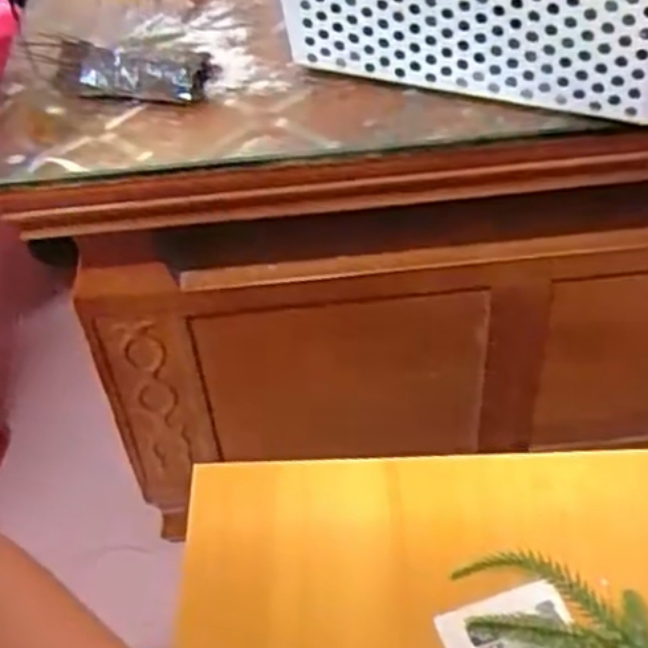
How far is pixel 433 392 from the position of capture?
0.870m

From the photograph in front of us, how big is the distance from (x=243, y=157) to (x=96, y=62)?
157 millimetres

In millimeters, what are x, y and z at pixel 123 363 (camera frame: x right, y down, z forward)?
(-177, 35, 805)

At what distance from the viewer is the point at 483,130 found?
0.628 m

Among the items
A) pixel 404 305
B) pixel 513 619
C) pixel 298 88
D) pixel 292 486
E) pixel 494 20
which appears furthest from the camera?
pixel 404 305

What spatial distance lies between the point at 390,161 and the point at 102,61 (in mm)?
234

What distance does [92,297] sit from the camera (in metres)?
0.750

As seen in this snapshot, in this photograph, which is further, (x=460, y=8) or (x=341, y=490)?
(x=460, y=8)

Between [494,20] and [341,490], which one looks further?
[494,20]

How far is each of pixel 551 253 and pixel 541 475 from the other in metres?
0.312

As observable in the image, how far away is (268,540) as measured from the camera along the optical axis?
0.452 metres

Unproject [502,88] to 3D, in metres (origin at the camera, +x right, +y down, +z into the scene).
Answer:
(0.123, -0.162, 0.628)

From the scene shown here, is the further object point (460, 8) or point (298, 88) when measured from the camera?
point (298, 88)

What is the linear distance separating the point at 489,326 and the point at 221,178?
30.0cm

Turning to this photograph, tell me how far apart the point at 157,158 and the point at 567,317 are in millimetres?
386

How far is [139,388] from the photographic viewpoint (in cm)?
82.8

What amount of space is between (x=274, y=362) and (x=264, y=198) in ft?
0.700

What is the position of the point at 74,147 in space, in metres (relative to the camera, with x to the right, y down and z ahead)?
(-0.178, -0.126, 0.647)

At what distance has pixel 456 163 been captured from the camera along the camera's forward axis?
0.639 m

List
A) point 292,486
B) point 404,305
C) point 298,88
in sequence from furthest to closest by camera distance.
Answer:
1. point 404,305
2. point 298,88
3. point 292,486

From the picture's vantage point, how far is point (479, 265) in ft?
2.475

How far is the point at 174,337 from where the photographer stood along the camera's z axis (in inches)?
31.11

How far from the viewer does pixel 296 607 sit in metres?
0.442
